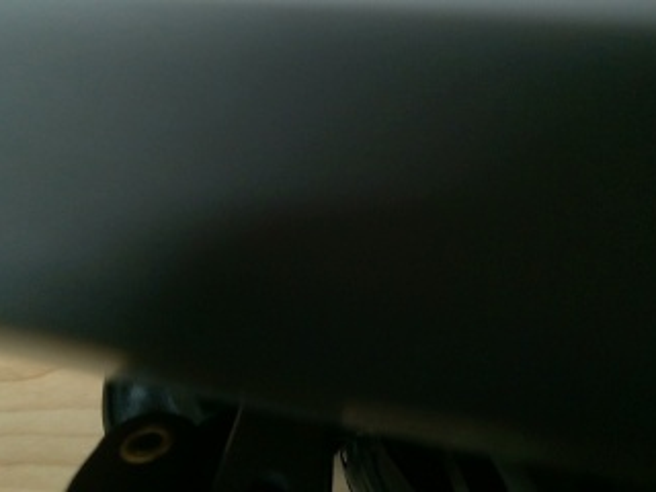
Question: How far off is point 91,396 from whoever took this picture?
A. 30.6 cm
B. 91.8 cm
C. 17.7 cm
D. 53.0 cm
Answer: C. 17.7 cm

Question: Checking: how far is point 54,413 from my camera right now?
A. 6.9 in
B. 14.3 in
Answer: A. 6.9 in

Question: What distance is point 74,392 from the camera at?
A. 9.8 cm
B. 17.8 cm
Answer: B. 17.8 cm

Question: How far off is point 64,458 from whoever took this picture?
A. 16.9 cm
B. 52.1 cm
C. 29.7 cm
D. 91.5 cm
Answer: A. 16.9 cm

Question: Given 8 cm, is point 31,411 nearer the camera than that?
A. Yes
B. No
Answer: B. No

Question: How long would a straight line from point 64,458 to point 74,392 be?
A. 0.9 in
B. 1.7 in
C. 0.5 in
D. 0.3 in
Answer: A. 0.9 in

